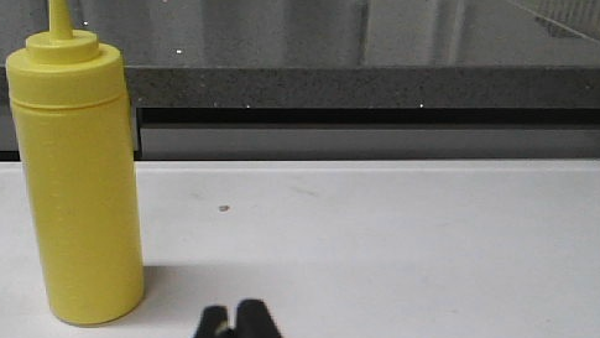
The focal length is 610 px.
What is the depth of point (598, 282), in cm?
42.0
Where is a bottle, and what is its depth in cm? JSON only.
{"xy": [68, 92], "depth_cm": 31.0}
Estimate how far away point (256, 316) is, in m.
0.11
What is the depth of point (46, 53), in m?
0.31
